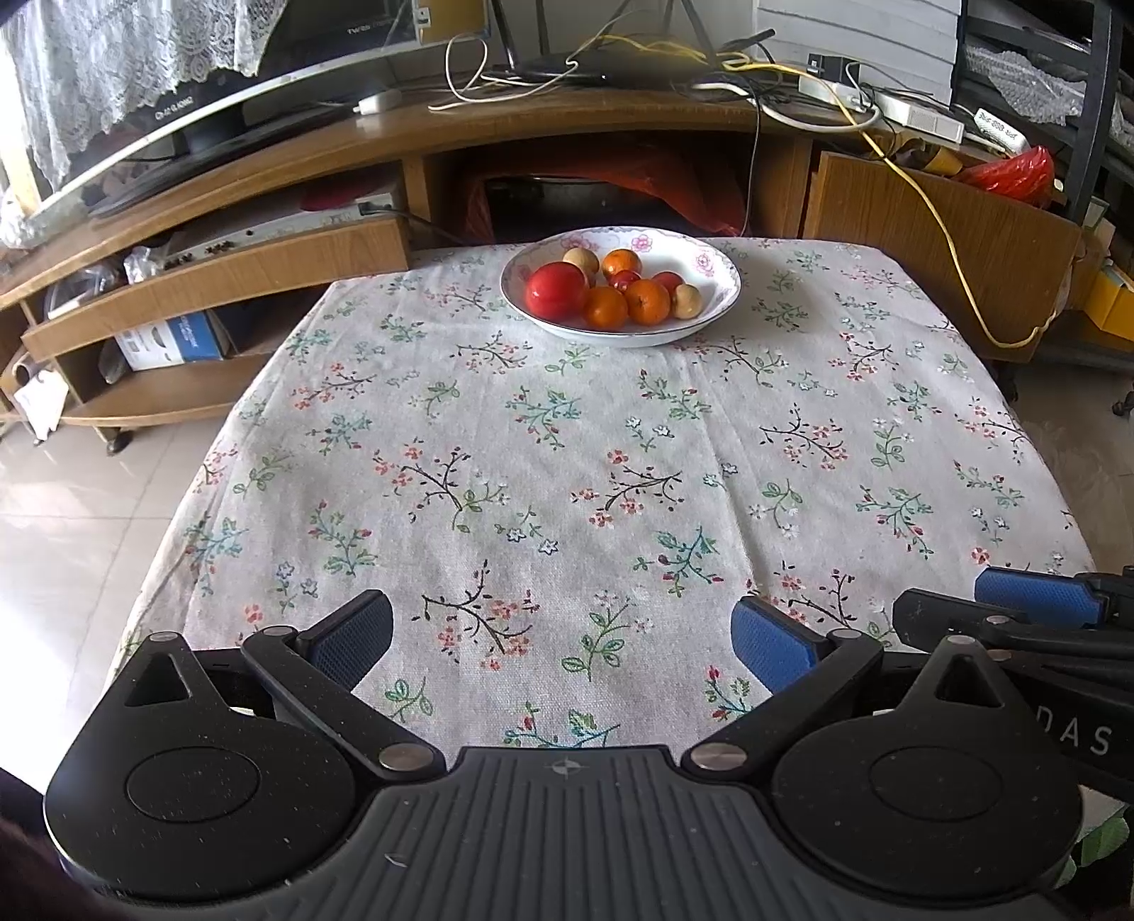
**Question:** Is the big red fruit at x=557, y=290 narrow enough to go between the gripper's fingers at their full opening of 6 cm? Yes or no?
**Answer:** Yes

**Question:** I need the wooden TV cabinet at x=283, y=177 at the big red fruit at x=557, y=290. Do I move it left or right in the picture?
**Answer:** Right

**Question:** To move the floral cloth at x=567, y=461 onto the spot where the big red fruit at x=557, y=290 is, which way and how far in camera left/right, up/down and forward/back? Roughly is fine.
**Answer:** Left by 1 cm; up by 11 cm; forward by 3 cm

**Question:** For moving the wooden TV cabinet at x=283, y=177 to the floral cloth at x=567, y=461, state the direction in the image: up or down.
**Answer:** Down

